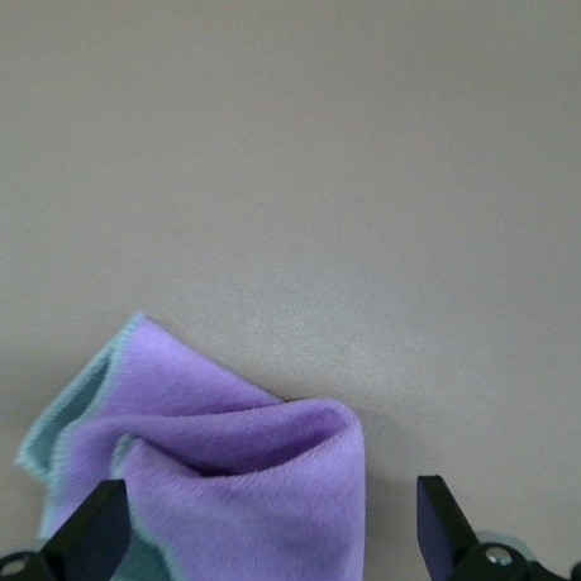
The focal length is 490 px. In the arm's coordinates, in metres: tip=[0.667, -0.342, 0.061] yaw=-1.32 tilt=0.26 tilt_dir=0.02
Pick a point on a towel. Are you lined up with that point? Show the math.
Towel: at (241, 495)
Where the gripper would land: (274, 463)
Gap right in the picture ≈ -0.014 m
Gap up in the picture ≈ -0.013 m
Picture right, in the arm's axes = (cos(yaw), sin(yaw)) = (cos(-1.32), sin(-1.32)) = (0.248, -0.969)
Picture up, in the arm's axes = (-sin(yaw), cos(yaw)) = (0.969, 0.248)
Move = gap right × picture right + gap up × picture up = -0.014 × (0.248, -0.969) + (-0.013) × (0.969, 0.248) = (-0.016, 0.010) m
New position = tip + move = (0.667, -0.342) + (-0.016, 0.010) = (0.651, -0.332) m
Length of the move = √((-0.016)² + 0.010²) = 0.019 m
Lined up (within 0.02 m)? 0.019 < 0.02, so yes
